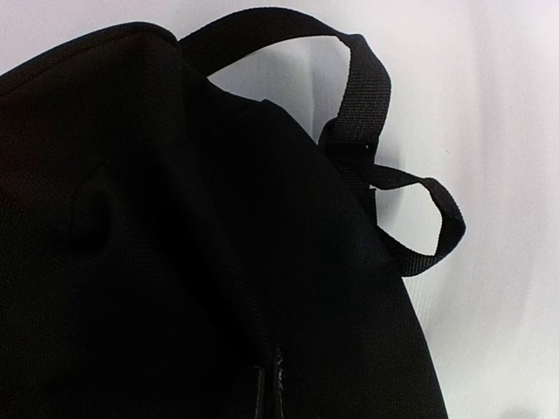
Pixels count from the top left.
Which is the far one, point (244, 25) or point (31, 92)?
point (244, 25)
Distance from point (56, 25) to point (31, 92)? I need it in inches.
roughly 3.3 inches
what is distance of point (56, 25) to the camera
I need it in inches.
roughly 5.5 inches
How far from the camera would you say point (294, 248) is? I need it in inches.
roughly 5.1 inches
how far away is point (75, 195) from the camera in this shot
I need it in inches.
roughly 4.8 inches
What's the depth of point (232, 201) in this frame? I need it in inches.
roughly 5.4 inches
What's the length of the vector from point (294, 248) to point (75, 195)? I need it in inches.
roughly 4.3 inches
